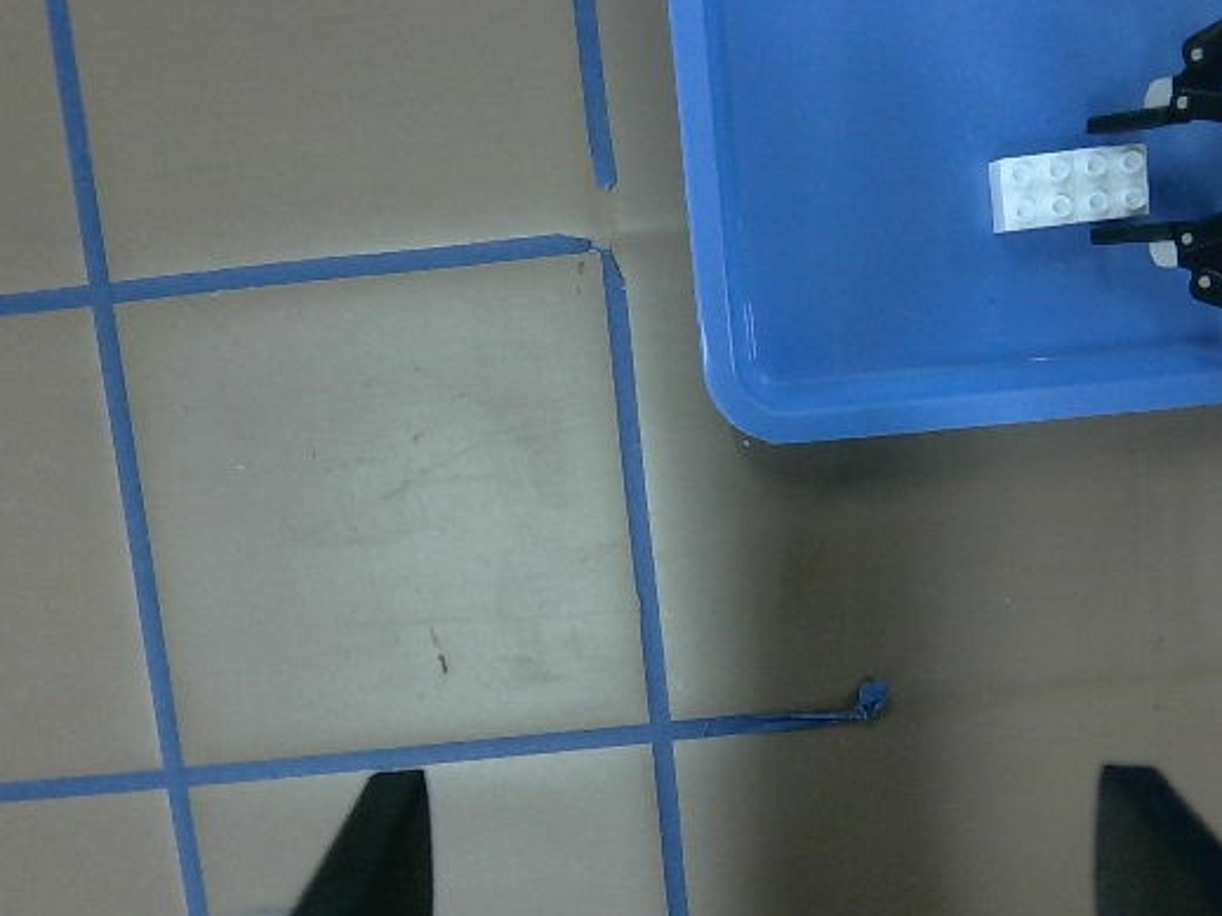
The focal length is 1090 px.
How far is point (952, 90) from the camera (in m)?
0.500
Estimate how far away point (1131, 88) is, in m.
0.500
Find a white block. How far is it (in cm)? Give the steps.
Pixel: (1088, 184)
Edges: (992, 196), (1144, 178)
Size in the image = √((1144 - 992)² + (196 - 178)²) = 153 px
Actual size ≈ 6.7 cm
Depth = focal length · actual size / size in the image = 1090 · 6.7 / 153 = 47.7 cm
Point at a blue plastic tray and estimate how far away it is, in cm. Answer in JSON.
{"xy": [910, 1], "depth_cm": 49.6}
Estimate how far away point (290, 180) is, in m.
0.507
